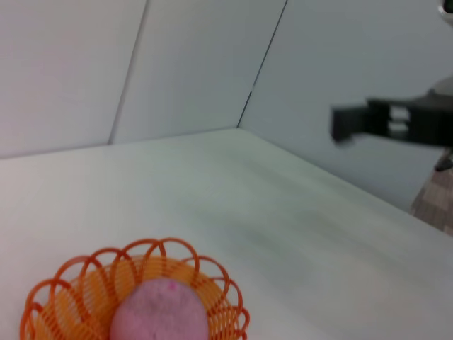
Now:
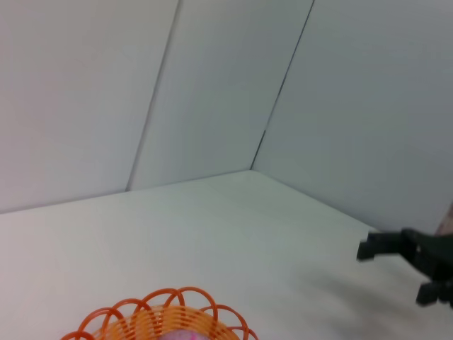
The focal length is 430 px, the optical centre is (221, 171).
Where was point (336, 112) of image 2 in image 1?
[325, 70]
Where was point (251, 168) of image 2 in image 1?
[238, 126]
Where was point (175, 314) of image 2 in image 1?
[156, 264]
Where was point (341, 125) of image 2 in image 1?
[330, 83]
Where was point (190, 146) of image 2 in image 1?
[174, 100]
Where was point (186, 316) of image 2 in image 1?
[167, 266]
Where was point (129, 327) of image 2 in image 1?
[108, 276]
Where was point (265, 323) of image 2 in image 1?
[246, 274]
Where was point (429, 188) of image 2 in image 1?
[414, 148]
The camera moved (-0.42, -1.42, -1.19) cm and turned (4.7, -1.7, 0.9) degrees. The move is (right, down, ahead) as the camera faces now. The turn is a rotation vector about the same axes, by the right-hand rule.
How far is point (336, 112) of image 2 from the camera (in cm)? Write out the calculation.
Same point in image 1: (325, 70)
Lens distortion: small
With the camera's turn undone = (325, 70) rotated by (-4.7, 1.7, -0.9) degrees = (336, 104)
Shift in y = 104 − 112 = -8 px, too small to triangulate
Depth by eye ≈ 85.8 cm
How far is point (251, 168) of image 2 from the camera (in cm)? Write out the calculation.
Same point in image 1: (238, 126)
Lens distortion: small
With the camera's turn undone = (238, 126) rotated by (-4.7, 1.7, -0.9) degrees = (250, 161)
Shift in y = 161 − 168 = -7 px, too small to triangulate
Depth by eye ≈ 95.1 cm
